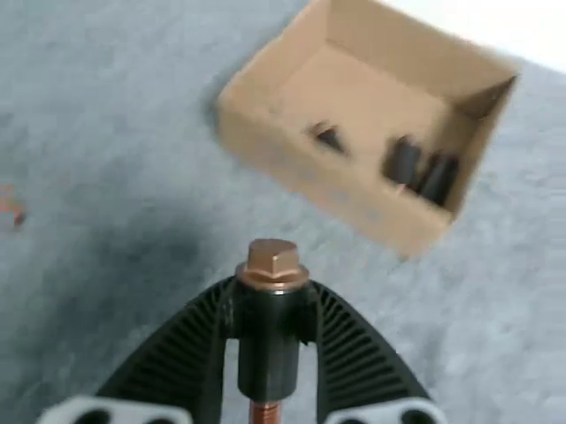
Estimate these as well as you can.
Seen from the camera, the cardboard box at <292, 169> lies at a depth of 25.6 cm.
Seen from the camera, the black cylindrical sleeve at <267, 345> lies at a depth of 11.4 cm.
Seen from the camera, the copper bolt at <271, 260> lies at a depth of 11.2 cm.
